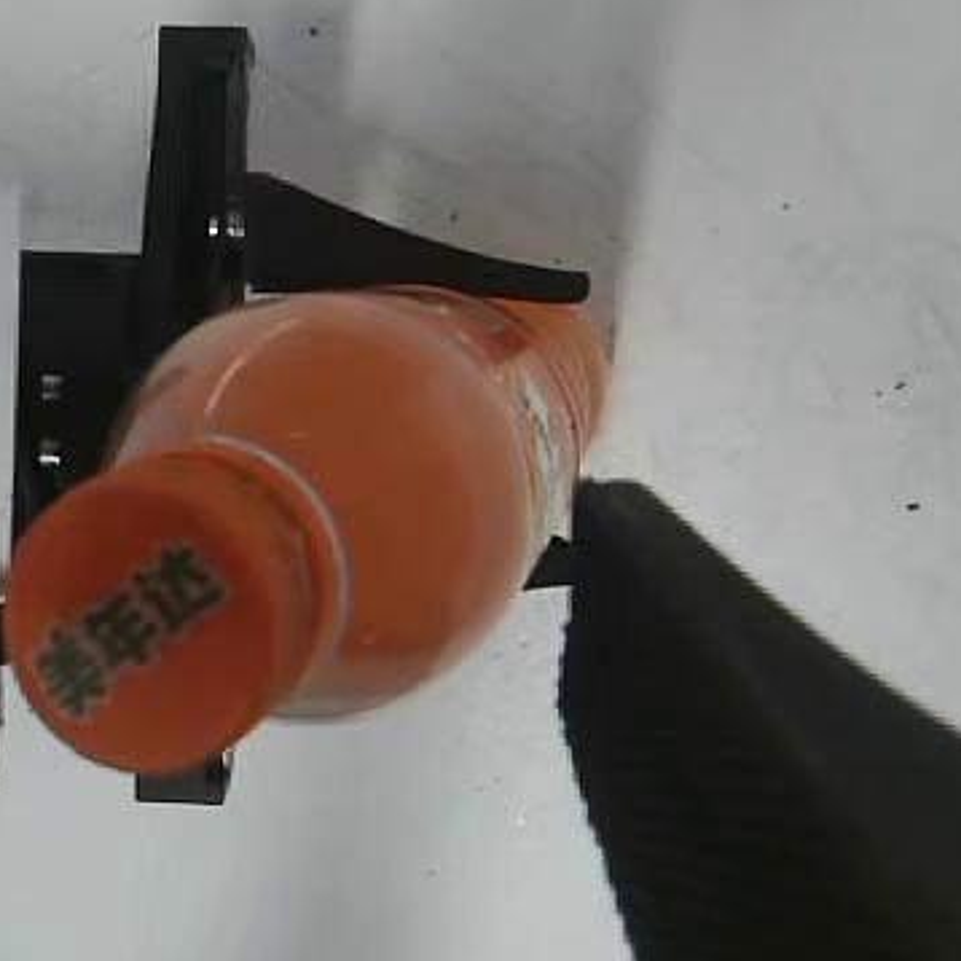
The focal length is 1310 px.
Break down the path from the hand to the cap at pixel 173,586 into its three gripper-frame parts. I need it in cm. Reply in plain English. Estimate: 1.0 centimetres to the left, 0.2 centimetres up and 0.2 centimetres back.
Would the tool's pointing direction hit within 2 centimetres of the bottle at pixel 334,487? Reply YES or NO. YES
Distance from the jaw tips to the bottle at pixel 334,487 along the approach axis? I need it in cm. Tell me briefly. Something like 2.4 centimetres.
